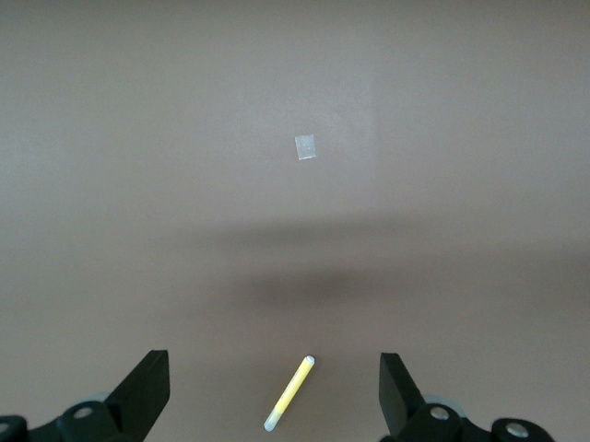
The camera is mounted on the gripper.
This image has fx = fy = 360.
> Which way should I jog the tool to line it up with the yellow pen, left or right?
Right
> Report the distance the yellow pen lies ahead of the fingertips along the gripper's heading. Roughly is fine. Don't use digits.
Thirty-three centimetres
